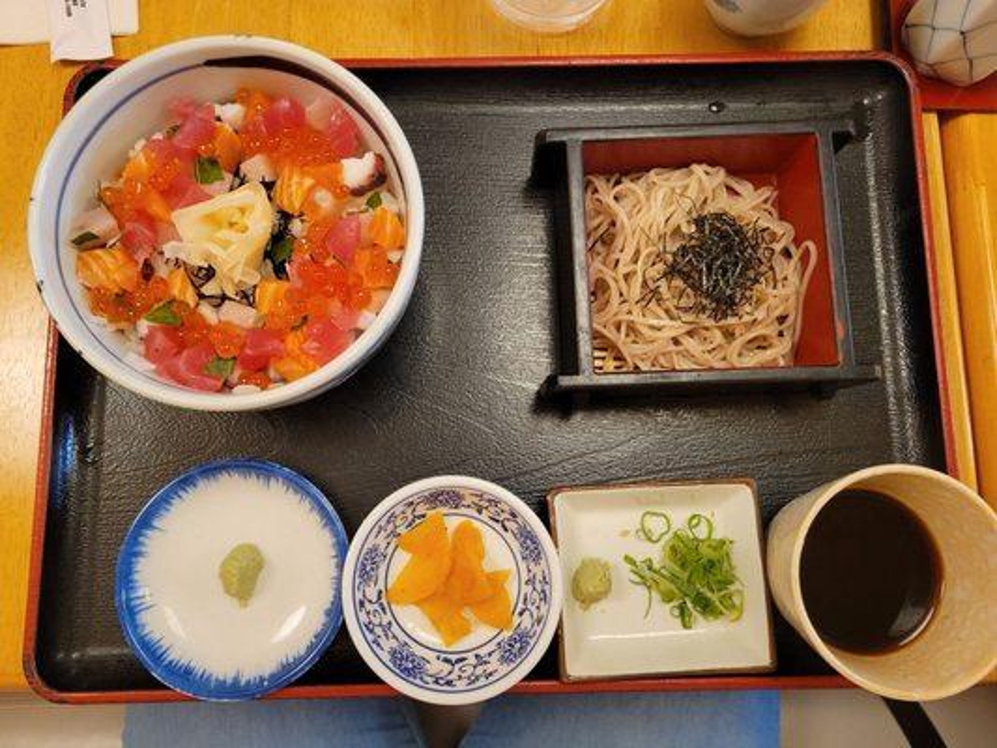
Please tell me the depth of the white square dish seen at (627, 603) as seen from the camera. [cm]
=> around 53.2 centimetres
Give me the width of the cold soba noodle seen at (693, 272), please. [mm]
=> around 96 millimetres
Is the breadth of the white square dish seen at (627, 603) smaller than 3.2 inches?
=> no
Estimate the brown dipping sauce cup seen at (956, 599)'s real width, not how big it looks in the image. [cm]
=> around 9.2 centimetres
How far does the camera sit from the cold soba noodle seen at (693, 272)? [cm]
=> around 55.7 centimetres
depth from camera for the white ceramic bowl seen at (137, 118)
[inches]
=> around 19.8 inches
